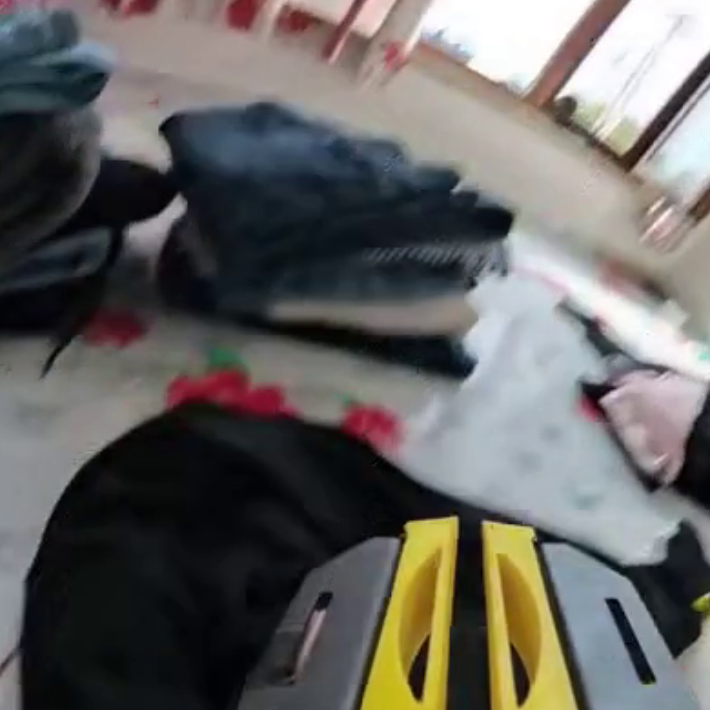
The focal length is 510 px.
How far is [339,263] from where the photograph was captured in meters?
0.747

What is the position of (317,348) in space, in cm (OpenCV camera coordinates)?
(-5.9, -1.1, 83.7)

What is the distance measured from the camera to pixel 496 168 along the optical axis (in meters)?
2.370

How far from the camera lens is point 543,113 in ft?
8.085

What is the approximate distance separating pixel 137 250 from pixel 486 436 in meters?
0.682

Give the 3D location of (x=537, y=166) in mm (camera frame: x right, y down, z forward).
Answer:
(826, -963, 2411)

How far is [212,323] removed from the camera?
2.603 ft

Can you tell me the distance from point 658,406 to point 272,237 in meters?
0.843

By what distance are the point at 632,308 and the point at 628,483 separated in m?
1.572

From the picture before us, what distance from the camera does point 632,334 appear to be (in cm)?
180.4

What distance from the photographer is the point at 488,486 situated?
27.91 inches

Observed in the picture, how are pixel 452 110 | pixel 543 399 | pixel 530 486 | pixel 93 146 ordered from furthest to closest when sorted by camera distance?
pixel 452 110 > pixel 543 399 > pixel 530 486 > pixel 93 146

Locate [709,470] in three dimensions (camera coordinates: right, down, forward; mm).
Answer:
(782, 216, 942)

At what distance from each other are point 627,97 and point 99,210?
299.4 centimetres

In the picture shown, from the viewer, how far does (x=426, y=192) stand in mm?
741

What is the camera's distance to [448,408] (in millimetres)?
840

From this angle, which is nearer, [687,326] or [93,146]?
[93,146]

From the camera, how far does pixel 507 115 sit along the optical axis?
2.270 meters

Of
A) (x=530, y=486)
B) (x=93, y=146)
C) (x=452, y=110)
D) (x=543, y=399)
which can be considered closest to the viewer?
(x=93, y=146)

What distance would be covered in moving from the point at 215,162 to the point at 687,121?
9.852ft

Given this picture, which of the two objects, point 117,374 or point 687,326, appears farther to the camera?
point 687,326

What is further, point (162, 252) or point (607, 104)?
point (607, 104)

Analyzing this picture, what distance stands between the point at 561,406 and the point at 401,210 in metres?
0.566
